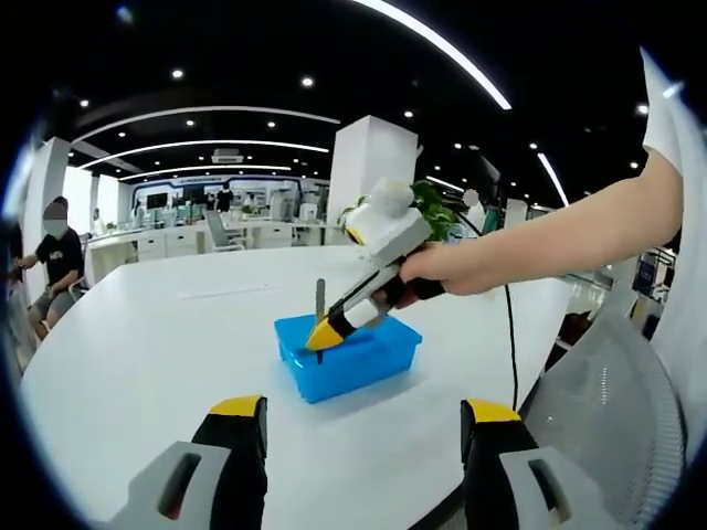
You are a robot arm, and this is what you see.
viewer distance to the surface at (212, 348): 11.6 inches
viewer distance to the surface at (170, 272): 23.6 inches
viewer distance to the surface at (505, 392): 10.3 inches
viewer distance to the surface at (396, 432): 8.1 inches
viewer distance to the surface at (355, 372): 9.7 inches
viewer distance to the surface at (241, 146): 149.0 inches
